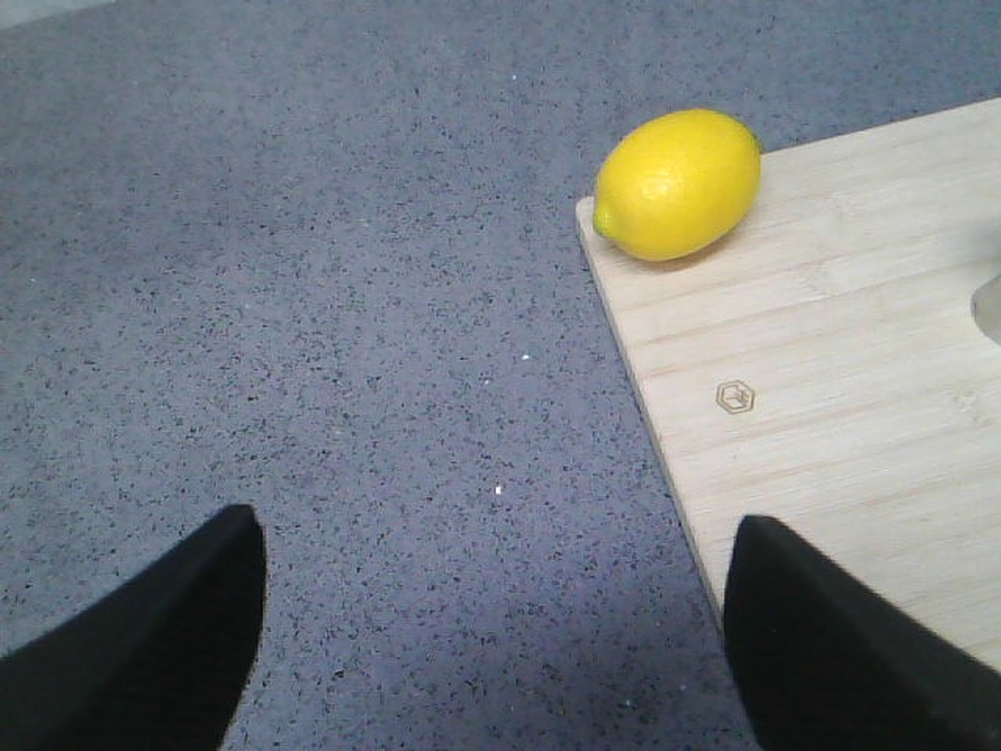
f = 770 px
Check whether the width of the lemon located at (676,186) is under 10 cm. yes
